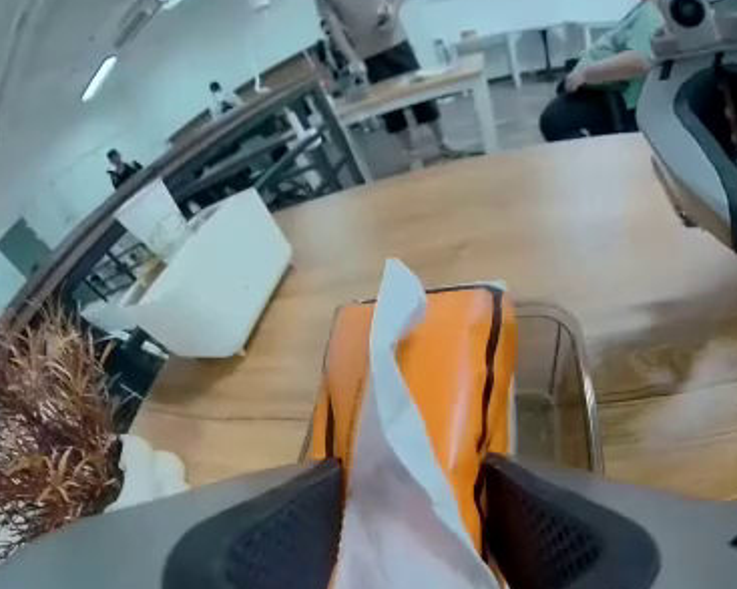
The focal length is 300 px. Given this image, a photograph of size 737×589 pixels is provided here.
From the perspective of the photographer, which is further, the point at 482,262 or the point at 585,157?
the point at 585,157

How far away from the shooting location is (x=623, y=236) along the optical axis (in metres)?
0.265

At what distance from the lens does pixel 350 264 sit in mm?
430

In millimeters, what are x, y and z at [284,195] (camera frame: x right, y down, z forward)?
(-774, -894, 2709)

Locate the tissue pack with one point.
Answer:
[434,399]

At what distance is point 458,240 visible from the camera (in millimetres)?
373

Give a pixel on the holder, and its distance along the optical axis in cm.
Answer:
[565,399], 19.5 cm

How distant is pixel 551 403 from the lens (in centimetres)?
19.9

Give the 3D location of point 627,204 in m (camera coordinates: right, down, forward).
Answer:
(0.314, -0.116, 0.292)

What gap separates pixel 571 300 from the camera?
0.813 ft

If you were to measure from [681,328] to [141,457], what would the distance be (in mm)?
498

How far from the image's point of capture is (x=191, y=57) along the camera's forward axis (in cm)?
365.5

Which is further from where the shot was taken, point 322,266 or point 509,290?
point 322,266

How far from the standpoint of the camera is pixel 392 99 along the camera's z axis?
1.401 metres

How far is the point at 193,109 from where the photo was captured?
425.4cm

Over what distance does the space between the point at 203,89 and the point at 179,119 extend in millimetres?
702

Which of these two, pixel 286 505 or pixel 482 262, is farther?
pixel 482 262

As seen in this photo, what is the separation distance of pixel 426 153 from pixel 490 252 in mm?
2456

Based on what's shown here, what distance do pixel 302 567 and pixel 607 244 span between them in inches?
14.45
